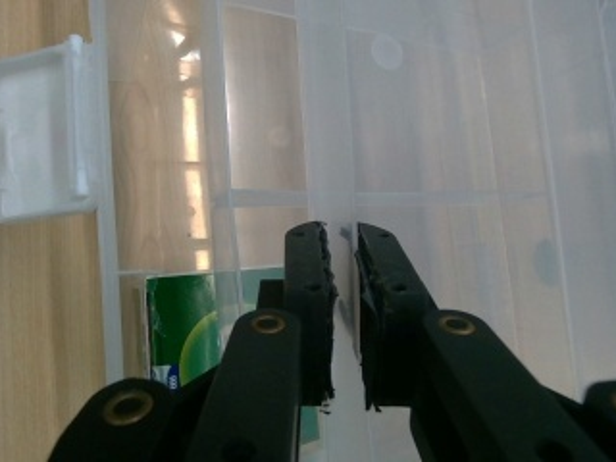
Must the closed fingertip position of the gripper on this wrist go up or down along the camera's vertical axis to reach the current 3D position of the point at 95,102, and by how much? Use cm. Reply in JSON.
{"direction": "up", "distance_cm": 5.4}

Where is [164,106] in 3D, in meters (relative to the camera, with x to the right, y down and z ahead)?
(-0.093, -0.080, 0.267)

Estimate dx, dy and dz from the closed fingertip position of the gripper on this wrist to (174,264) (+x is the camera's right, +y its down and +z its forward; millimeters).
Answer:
(-89, 14, 144)

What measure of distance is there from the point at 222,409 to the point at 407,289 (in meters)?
0.041

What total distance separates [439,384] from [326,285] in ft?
0.094

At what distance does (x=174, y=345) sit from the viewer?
17.5 cm

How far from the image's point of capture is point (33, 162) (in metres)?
0.172

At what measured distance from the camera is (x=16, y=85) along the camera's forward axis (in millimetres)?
173

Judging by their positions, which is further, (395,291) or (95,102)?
(95,102)

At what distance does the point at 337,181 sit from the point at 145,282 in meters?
0.094

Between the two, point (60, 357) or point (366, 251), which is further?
point (60, 357)

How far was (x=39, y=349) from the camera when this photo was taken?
0.219 metres

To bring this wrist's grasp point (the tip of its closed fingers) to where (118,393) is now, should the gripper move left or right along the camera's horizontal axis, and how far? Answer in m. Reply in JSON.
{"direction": "left", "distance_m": 0.033}

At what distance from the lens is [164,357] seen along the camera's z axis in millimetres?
173

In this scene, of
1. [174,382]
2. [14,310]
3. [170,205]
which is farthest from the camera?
[170,205]

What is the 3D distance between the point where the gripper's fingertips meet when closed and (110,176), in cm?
9.4

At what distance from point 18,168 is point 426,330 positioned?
0.180 meters

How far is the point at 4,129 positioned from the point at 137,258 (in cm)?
9.9

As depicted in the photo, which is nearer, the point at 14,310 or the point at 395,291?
the point at 395,291

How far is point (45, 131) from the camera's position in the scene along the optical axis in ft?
0.567

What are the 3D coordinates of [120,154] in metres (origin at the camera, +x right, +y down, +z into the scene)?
(-0.114, -0.046, 0.251)

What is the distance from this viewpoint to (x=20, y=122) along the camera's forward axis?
17.4cm

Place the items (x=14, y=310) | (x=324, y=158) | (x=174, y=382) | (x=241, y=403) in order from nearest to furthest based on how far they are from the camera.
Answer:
(x=241, y=403)
(x=324, y=158)
(x=174, y=382)
(x=14, y=310)

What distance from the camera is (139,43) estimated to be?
0.871 feet

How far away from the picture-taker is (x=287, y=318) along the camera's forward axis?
0.073 m

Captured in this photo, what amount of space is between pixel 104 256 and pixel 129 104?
0.144 m

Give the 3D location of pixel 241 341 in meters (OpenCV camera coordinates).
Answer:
(-0.011, 0.018, 0.067)
